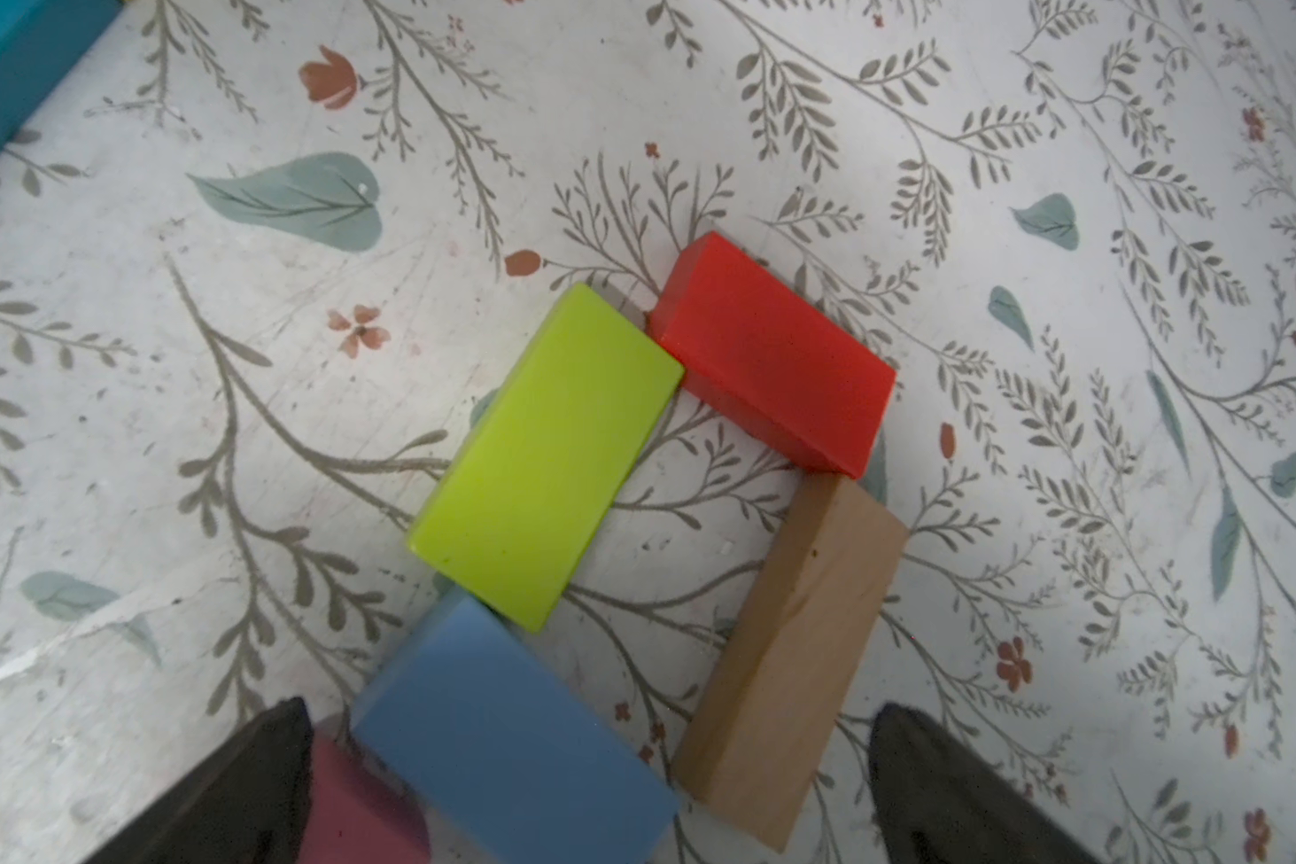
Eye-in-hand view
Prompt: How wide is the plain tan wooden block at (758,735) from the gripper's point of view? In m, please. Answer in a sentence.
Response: To grasp the plain tan wooden block at (758,735), the gripper must open about 0.03m.

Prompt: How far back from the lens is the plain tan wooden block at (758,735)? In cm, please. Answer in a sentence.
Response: The estimated depth of the plain tan wooden block at (758,735) from the camera is 13cm.

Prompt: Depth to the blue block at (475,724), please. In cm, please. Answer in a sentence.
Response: The blue block at (475,724) is at a depth of 11cm.

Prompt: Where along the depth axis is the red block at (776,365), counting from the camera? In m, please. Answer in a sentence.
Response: The distance between the lens and the red block at (776,365) is 0.14m.

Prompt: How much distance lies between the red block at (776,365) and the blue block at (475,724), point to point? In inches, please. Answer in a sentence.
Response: The distance from the red block at (776,365) to the blue block at (475,724) is 4in.

